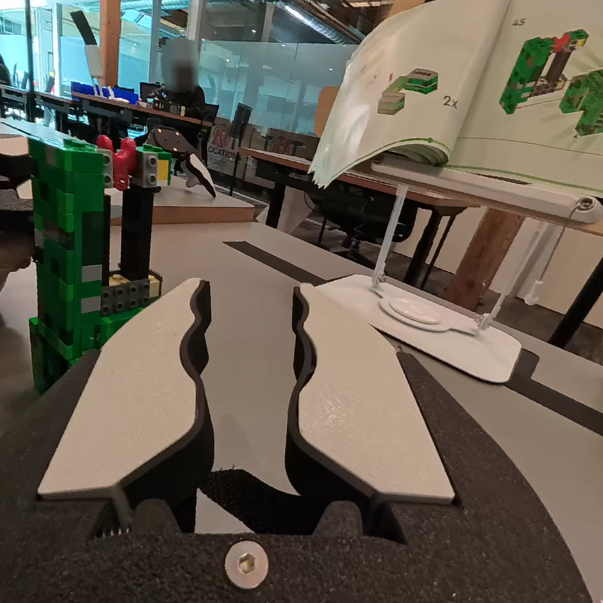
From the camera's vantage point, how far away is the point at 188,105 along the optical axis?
3275mm

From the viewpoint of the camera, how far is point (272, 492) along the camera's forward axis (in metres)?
0.182

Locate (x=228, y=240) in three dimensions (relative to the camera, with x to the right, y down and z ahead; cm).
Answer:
(-12.7, -9.9, 59.1)

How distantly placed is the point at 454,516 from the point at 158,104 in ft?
11.603

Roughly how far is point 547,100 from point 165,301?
410mm

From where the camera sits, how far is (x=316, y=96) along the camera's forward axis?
14.413ft

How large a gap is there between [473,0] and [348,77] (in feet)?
0.486

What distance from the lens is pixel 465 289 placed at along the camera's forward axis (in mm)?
2454

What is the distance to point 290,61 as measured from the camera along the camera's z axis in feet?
14.808

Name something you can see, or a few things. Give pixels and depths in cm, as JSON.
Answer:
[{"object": "white stand", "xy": [442, 329], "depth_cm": 44.7}, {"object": "black column", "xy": [138, 226], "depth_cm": 17.8}, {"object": "tall green lego build", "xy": [70, 254], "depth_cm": 14.5}, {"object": "open instruction booklet", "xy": [569, 89], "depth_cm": 36.7}]

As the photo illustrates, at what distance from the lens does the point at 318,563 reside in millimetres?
49

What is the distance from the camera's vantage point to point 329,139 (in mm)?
472

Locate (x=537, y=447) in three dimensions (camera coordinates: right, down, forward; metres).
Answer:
(0.170, 0.110, 0.298)

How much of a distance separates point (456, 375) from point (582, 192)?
187mm

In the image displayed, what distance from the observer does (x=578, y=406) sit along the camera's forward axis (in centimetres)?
37.8
